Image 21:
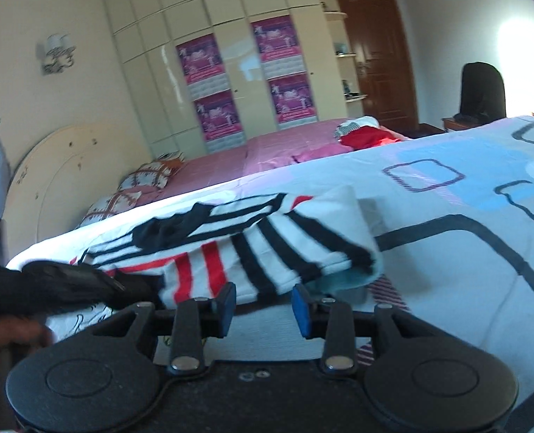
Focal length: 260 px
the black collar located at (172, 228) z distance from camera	0.42 meters.
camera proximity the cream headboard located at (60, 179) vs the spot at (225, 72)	The cream headboard located at (60, 179).
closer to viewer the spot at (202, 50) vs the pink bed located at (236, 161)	The pink bed located at (236, 161).
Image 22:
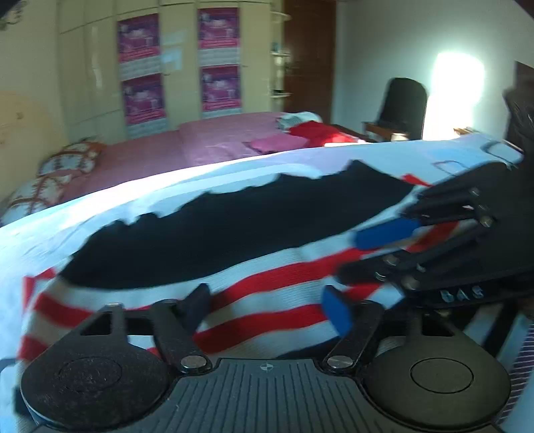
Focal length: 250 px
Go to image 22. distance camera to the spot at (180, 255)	0.19 meters.
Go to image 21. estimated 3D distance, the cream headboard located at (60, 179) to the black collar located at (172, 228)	1.32 meters.
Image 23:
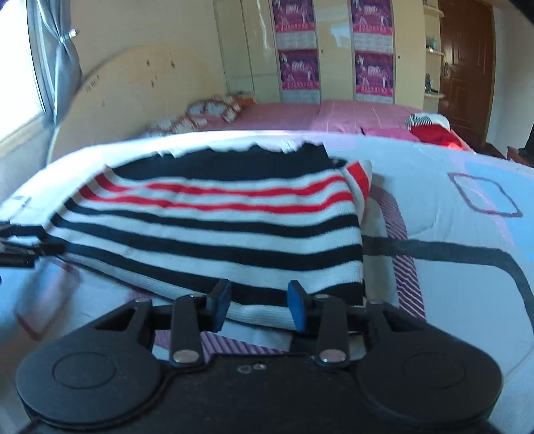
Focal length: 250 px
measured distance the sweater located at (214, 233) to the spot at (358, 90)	2.52 meters.
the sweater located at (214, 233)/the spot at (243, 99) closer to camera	The sweater located at (214, 233).
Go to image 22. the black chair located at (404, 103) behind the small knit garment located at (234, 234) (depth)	1.90 meters.
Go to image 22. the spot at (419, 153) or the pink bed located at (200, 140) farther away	The pink bed located at (200, 140).
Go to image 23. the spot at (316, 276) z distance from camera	0.19 meters.
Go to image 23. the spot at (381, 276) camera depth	0.19 meters.
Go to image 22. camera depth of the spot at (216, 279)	0.16 meters.
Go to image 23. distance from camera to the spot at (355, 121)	1.25 meters.
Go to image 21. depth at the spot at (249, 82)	2.33 meters.
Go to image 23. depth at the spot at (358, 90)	2.08 meters.
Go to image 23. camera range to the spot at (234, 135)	0.49 meters.
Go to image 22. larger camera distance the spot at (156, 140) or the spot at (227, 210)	The spot at (156, 140).
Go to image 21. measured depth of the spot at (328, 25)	2.30 meters.
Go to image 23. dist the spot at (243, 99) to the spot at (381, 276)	1.96 meters.
